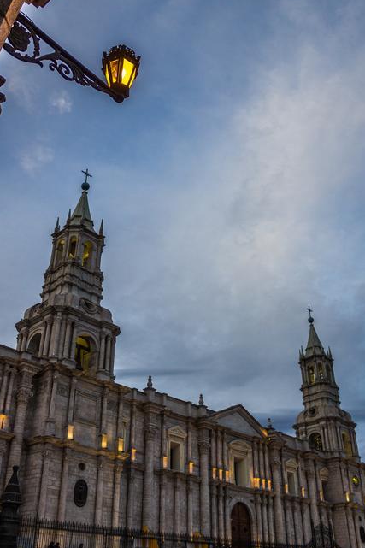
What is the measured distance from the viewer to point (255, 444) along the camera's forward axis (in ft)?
140

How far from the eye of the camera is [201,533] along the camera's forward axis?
3482cm

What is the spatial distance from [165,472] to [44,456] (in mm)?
9521

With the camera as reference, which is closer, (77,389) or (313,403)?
(77,389)

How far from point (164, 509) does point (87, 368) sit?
33.8 ft

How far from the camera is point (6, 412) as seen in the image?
2771 cm

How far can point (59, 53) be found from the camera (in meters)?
5.91

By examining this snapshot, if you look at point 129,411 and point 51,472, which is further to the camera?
point 129,411

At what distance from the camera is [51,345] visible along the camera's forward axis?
3275 centimetres

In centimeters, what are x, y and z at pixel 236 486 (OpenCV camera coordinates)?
(403, 1587, 3911)

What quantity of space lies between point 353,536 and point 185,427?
21.9 m

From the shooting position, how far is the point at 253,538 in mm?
38864

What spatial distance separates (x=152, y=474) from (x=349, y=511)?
24471 mm

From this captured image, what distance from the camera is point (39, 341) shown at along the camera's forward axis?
35.3 metres

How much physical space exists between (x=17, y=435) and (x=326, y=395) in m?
36.7

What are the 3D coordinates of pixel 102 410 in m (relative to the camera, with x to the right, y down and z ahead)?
(-4.93, 8.39, 31.89)

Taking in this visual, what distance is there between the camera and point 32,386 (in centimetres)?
2979

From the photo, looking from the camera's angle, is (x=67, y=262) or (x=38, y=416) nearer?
(x=38, y=416)

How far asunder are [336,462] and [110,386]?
28388mm

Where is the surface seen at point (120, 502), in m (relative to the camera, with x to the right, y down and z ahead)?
(-3.74, 13.86, 31.66)

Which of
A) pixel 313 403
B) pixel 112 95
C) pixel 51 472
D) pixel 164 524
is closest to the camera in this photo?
pixel 112 95

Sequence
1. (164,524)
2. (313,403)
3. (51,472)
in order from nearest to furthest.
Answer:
(51,472) → (164,524) → (313,403)

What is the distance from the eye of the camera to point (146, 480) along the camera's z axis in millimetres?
33035
